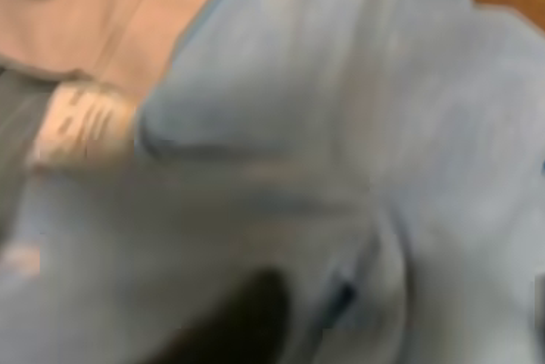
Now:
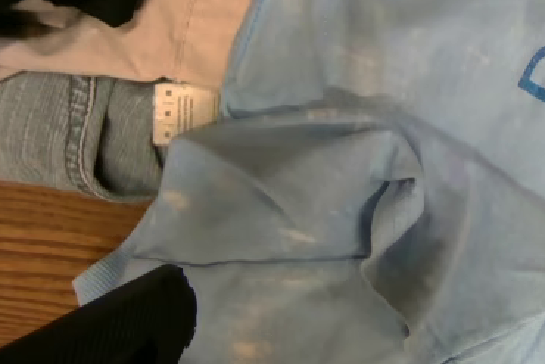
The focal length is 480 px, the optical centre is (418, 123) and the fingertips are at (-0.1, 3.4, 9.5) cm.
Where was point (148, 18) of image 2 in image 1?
out of view
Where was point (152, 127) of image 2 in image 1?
[40, 142]
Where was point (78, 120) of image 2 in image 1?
out of view
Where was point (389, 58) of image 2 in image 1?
[390, 100]
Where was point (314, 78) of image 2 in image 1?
[283, 105]
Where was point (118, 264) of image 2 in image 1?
out of view
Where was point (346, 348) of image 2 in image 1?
out of view
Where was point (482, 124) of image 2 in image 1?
[493, 213]
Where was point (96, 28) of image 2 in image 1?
out of view
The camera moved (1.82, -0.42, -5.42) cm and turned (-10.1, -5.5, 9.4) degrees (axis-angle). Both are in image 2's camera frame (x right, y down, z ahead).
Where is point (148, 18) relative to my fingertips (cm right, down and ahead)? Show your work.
In image 1: out of view, so can't triangulate
Estimated depth ≈ 18.2 cm
Right of the camera ≈ -10.4 cm
Down from the camera ≈ -4.0 cm
From the fingertips = (right, down, depth) - fingertips = (-10.4, -4.0, 18.2) - (-0.1, 3.4, 9.5) = (-10.3, -7.4, 8.7) cm
Between the fingers? no
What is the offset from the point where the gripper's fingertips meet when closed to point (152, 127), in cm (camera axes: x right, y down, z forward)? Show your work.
In image 1: (40, 142)
Lens distortion: small
With the camera's turn undone = (40, 142) rotated by (10.1, 5.5, -9.4) degrees = (111, 113)
Disparity in x = 111 - 152 = -41 px
Pixels from centre = 111 - 418 = -307 px
Depth = (focal length × move right - pixels from centre × move ahead) / disparity = (480 × 1.82 - (-307) × (-5.42)) / (-41) = (873.6 - 1663.94) / (-41) = -790.34 / (-41) = 19.3 cm
Right of the camera = (x - centre x) × depth / focal length = (152 - 418) × 19.3 / 480 = -10.7 cm
Down from the camera = (y - centre y) × depth / focal length = (127 - 123) × 19.3 / 480 = 0.2 cm
From the fingertips = (right, down, depth) - fingertips = (-10.7, 0.2, 19.3) - (-0.1, 3.4, 9.5) = (-10.6, -3.2, 9.8) cm
Between the fingers? no
